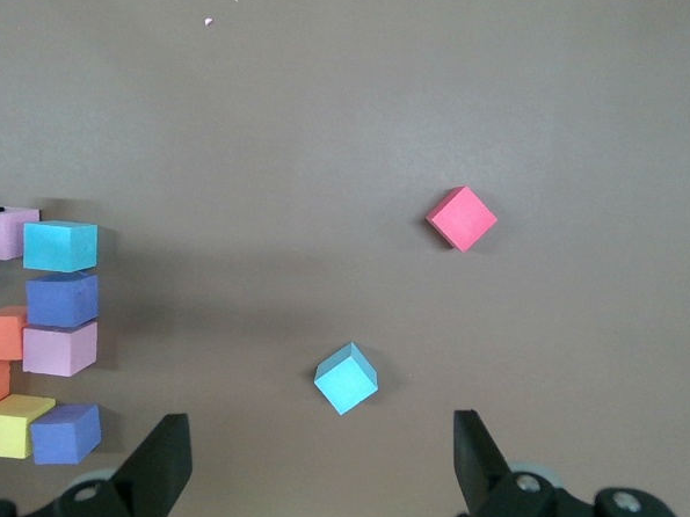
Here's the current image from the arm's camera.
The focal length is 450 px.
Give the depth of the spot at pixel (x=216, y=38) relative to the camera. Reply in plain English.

It's roughly 23.2in from the lens.

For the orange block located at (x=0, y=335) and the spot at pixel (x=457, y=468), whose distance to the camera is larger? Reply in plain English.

That's the orange block located at (x=0, y=335).

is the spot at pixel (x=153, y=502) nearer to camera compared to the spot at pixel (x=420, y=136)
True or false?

true

